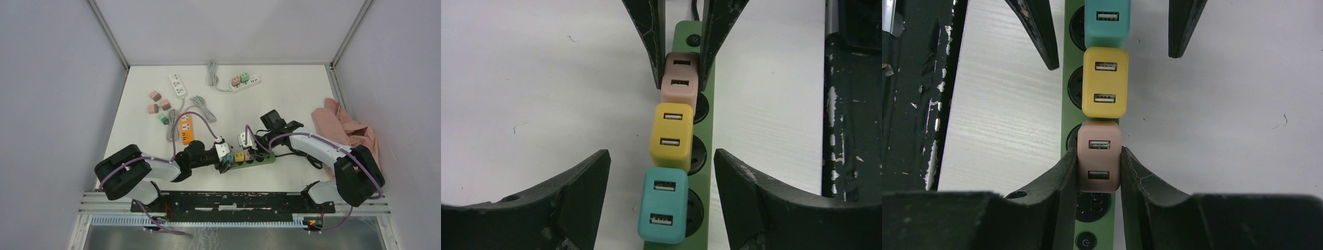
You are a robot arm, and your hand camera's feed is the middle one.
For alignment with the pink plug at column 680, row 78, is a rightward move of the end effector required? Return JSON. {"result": true}
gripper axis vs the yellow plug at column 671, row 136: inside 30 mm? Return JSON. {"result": true}
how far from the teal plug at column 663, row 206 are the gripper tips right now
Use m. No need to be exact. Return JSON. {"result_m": 0.04}
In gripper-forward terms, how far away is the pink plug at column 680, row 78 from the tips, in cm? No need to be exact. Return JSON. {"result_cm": 5}
